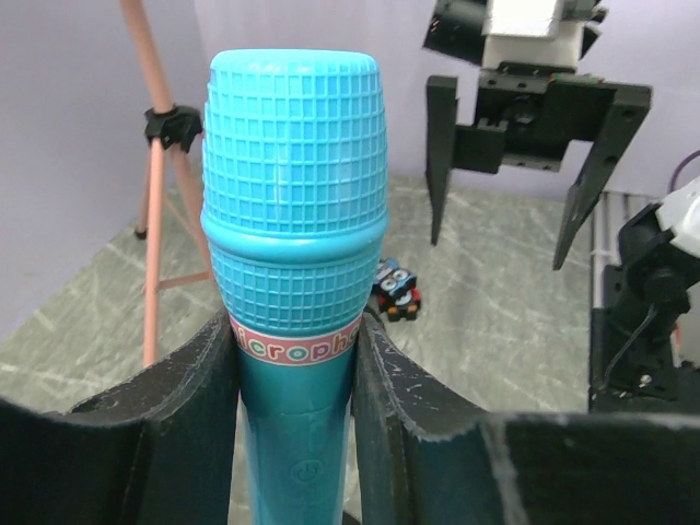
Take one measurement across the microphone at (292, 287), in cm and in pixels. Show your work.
Actual span ≈ 3.7 cm
Edge pixels: (218, 287), (370, 287)
Span in pixels = 370 − 218 = 152 px
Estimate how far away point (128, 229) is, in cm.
78.3
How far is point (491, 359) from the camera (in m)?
0.549
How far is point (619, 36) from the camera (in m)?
0.619
